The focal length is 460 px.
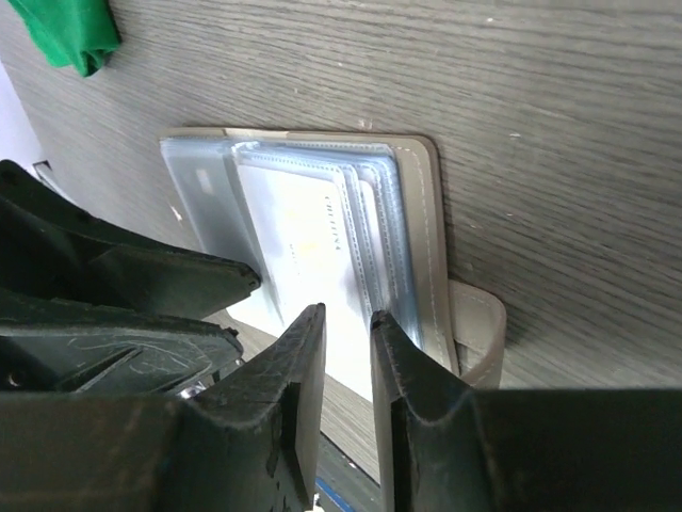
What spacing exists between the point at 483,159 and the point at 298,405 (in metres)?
0.068

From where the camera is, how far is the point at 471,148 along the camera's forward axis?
10.7 cm

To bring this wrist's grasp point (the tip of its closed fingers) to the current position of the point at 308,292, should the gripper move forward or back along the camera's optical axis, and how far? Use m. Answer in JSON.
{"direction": "forward", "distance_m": 0.029}

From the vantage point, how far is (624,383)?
0.342 feet

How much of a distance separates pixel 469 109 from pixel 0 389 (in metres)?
0.180

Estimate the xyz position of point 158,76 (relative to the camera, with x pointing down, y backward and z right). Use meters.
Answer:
(-0.082, -0.212, -0.083)

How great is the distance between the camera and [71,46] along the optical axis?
0.234 m

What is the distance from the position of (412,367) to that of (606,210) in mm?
50

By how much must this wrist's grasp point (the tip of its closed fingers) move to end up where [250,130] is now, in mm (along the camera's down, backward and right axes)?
(-66, -23, -35)

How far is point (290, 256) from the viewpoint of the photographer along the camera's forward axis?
0.173 metres

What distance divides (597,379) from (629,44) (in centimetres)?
7.5

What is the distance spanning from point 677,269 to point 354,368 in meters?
0.123

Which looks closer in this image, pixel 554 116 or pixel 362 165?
pixel 554 116

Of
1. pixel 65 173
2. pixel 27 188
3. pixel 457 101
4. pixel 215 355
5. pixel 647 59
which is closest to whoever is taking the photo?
pixel 647 59

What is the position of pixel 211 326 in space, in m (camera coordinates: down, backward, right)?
(0.026, -0.171, -0.047)

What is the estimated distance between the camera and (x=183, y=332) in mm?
166

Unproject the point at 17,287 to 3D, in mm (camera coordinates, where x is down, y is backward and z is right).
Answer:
(13, -191, -132)

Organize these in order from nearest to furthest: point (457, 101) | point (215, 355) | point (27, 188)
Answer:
point (457, 101) → point (215, 355) → point (27, 188)

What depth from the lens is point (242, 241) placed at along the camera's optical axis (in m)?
0.198

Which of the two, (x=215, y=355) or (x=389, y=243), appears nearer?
(x=389, y=243)

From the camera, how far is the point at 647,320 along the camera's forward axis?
3.68 inches

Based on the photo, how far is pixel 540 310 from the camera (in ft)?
0.370

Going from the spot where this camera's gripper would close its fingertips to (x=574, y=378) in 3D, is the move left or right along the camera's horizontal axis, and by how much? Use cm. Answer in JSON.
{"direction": "right", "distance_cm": 5.8}

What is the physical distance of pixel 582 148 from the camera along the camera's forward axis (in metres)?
0.088

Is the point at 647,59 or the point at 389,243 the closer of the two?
the point at 647,59

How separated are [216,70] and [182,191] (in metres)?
0.063

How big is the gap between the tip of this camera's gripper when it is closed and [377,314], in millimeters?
18
